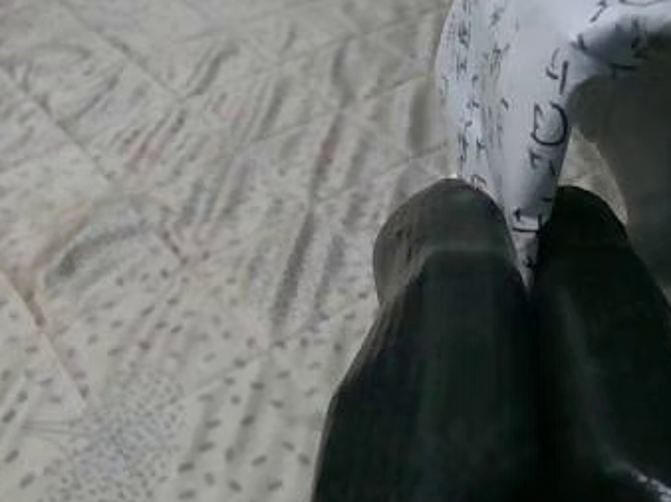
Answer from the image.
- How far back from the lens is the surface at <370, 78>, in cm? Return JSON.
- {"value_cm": 71.3}
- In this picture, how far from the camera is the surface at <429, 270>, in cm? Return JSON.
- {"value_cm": 6.7}
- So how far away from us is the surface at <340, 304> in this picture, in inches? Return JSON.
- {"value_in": 20.4}
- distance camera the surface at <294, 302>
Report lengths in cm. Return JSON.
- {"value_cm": 52.3}
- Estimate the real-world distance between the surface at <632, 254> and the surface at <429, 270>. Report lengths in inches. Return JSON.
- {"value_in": 0.7}
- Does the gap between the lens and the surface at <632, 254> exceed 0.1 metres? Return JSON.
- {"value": false}
